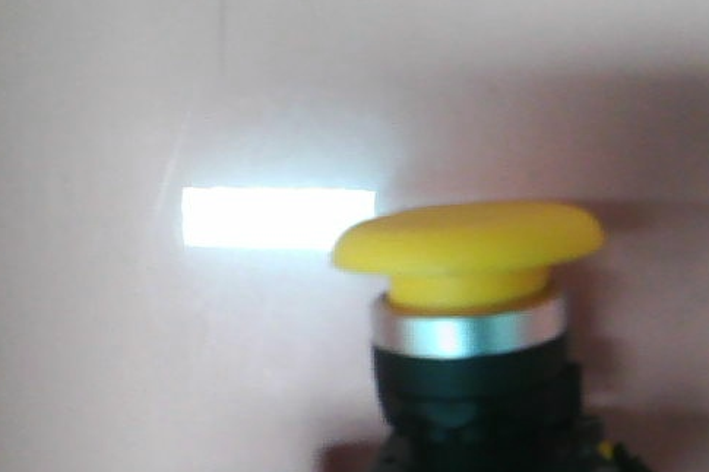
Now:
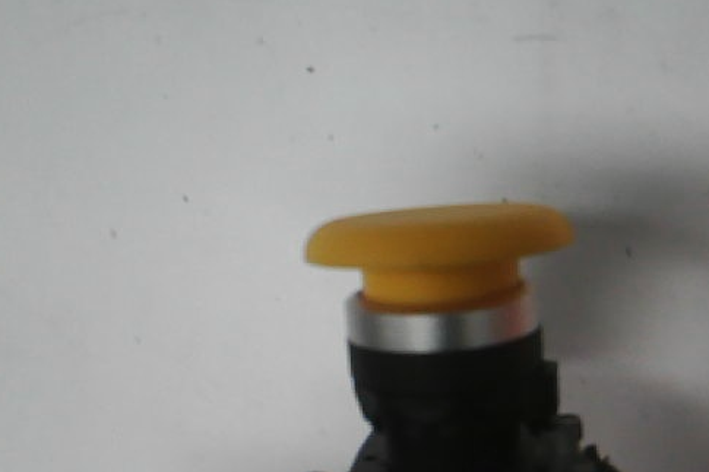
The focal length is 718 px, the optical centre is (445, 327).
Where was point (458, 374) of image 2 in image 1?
moved
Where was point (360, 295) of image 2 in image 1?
moved
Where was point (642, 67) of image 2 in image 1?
out of view
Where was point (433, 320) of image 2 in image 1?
moved
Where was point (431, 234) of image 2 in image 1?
moved
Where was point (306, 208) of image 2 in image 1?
out of view
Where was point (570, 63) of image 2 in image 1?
out of view
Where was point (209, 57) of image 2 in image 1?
out of view
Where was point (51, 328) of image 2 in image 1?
out of view
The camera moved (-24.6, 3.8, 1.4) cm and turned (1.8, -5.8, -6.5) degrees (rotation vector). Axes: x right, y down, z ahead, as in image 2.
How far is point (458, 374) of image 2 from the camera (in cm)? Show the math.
In image 1: it moved, so can't triangulate
Depth ≈ 9.6 cm
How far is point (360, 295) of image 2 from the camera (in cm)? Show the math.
In image 1: it moved, so can't triangulate
Depth ≈ 10.3 cm
